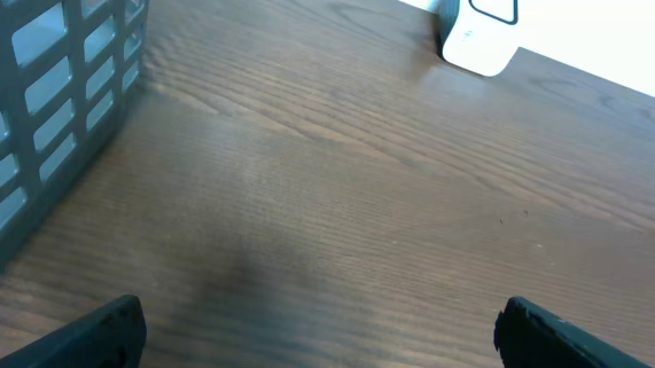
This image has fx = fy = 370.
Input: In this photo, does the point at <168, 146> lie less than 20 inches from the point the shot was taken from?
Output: Yes
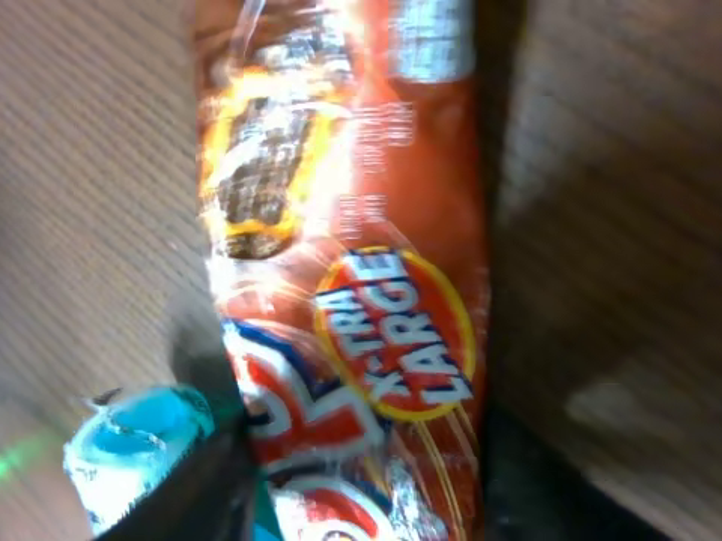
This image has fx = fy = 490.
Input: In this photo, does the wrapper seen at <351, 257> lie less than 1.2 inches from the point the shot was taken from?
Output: No
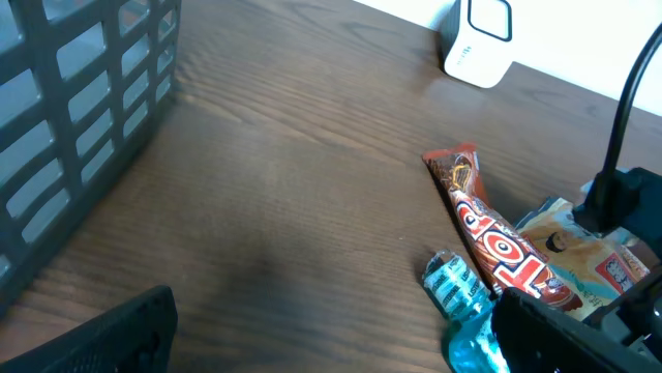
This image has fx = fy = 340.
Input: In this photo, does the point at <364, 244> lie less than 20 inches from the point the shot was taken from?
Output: Yes
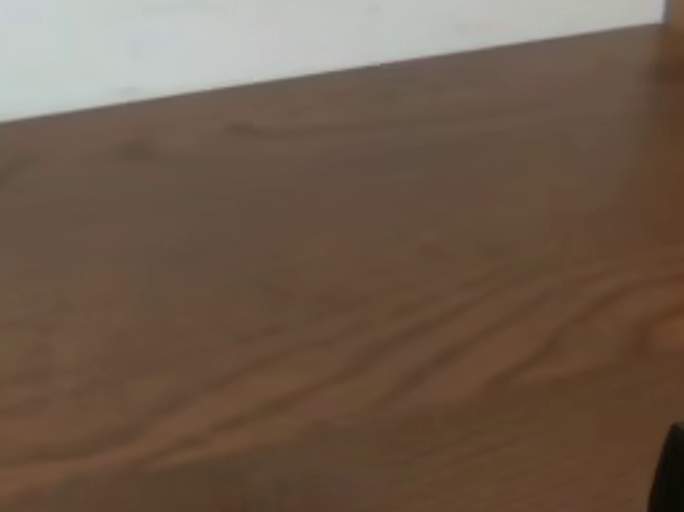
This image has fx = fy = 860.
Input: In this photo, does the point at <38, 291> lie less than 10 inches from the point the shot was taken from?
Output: No
